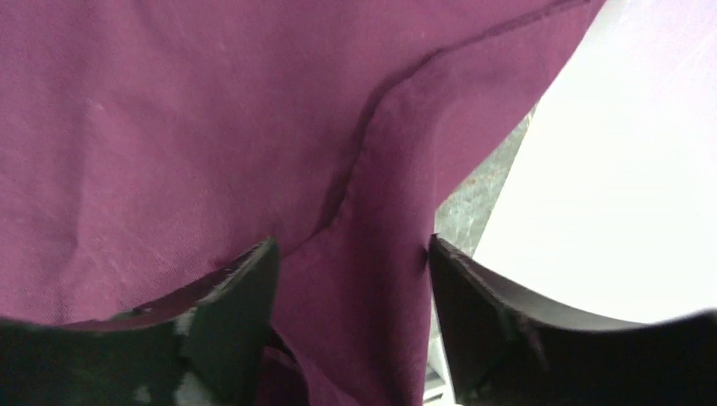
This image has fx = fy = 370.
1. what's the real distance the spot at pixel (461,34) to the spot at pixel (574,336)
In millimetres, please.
approximately 181 millimetres
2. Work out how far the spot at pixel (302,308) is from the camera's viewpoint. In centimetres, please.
approximately 17.7 centimetres
